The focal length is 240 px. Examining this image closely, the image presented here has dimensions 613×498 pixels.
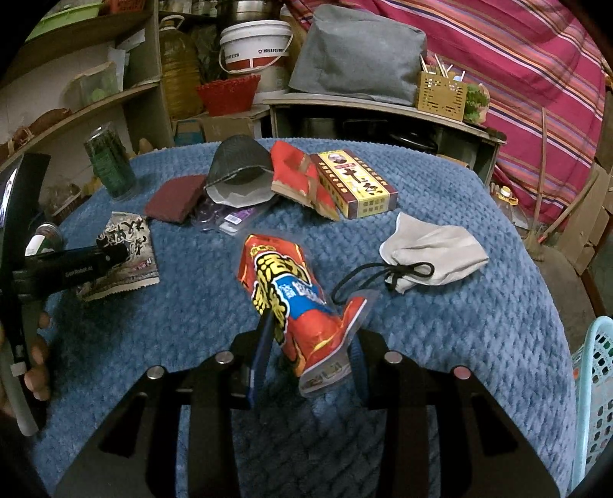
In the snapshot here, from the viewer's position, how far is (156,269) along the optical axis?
0.178 meters

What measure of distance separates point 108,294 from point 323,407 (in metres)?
0.198

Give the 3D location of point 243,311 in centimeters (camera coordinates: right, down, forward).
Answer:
(-4.3, 4.0, 15.1)

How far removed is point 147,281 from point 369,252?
0.628 ft

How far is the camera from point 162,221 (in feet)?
0.761

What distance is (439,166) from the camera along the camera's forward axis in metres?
0.309

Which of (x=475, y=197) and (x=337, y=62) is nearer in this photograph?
(x=475, y=197)

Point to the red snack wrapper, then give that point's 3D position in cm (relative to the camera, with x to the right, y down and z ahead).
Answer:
(295, 299), at (-0.5, 2.1, 10.5)

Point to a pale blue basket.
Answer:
[598,391]

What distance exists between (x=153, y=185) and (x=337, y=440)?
389 millimetres

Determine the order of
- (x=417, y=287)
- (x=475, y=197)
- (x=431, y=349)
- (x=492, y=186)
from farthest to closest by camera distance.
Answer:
(x=492, y=186)
(x=475, y=197)
(x=417, y=287)
(x=431, y=349)

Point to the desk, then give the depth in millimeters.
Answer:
(460, 326), 131 millimeters

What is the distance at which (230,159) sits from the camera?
0.203m

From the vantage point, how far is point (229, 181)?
208 millimetres

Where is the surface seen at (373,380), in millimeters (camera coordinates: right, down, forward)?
(22, 43, 68)

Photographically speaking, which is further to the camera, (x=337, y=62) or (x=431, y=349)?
(x=337, y=62)

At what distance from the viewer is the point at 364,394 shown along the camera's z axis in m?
0.067

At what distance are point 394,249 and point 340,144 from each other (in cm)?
26.7

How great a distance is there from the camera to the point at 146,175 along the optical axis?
0.332 meters

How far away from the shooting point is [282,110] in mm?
689
